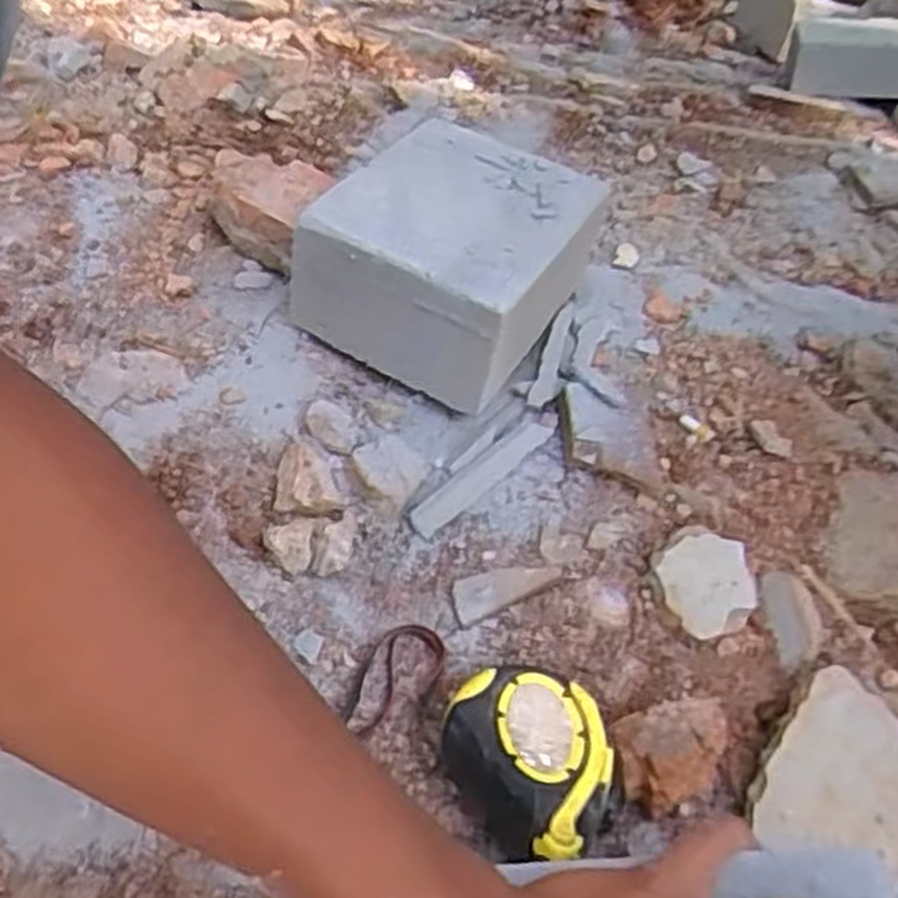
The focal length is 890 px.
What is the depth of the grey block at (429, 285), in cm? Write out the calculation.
Opposite edges: (316, 199), (554, 317)
Physical size ≈ 20.3 cm
Size in pixels = √((554 - 316)² + (317 - 199)²) = 266 px
Depth = focal length × physical size / size in pixels = 890 × 20.3 / 266 = 67.9 cm
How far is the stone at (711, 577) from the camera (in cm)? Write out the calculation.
Opposite edges: (685, 528), (723, 637)
Physical size ≈ 7.1 cm
Size in pixels = √((723 - 685)² + (637 - 528)²) = 115 px
Depth = focal length × physical size / size in pixels = 890 × 7.1 / 115 = 54.9 cm
